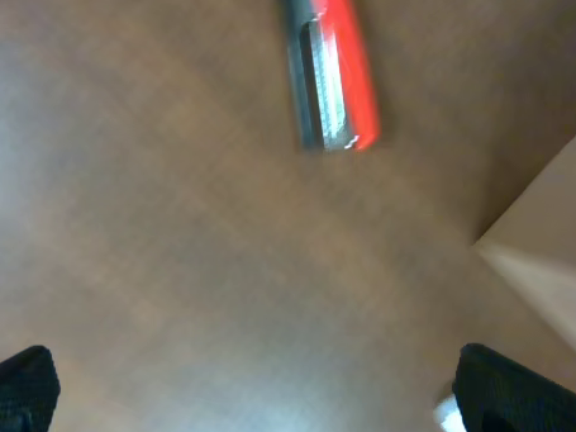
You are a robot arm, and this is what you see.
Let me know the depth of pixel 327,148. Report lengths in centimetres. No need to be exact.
Maybe 23 cm.
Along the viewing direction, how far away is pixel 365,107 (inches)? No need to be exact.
Close to 9 in.
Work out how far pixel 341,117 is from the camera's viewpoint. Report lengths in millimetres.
Around 220 mm.
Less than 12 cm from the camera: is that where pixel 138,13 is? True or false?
False.
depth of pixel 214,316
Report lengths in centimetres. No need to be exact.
The camera is 24 cm from pixel 214,316.
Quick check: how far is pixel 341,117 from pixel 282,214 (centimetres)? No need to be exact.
It's about 6 cm.
